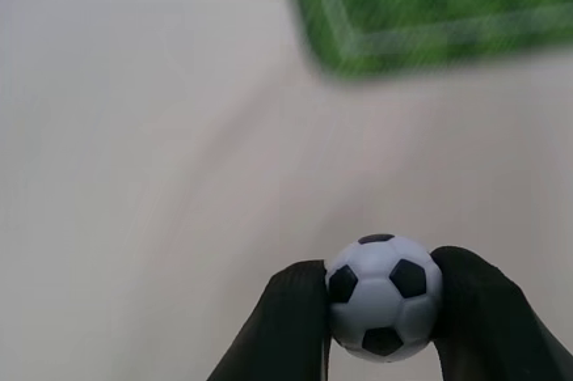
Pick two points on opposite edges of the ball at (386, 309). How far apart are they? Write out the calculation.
True size ≈ 2.2 cm
Opposite edges: (378, 236), (393, 361)
Size in the image = √((393 − 378)² + (361 − 236)²) = 126 px
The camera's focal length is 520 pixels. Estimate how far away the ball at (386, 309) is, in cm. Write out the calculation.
Depth = focal length × true size ÷ size in the image = 520 × 2.2 ÷ 126 = 9.1 cm
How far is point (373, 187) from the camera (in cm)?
14.5
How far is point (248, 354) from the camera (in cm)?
6.7
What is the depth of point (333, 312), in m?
0.087
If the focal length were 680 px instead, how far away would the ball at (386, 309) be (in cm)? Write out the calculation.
Depth = focal length × true size ÷ size in the image = 680 × 2.2 ÷ 126 = 11.9 cm
